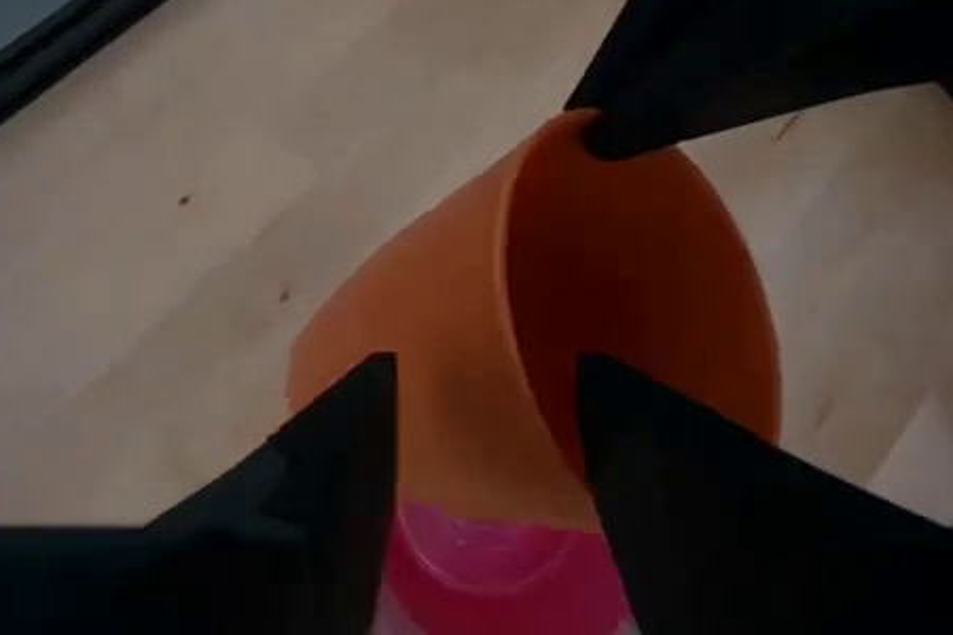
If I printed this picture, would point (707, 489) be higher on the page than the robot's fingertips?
no
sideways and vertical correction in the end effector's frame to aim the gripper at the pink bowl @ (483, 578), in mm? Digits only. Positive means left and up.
-17, -175
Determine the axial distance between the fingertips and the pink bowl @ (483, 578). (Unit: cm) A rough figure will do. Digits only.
13
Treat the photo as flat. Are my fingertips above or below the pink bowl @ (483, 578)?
above
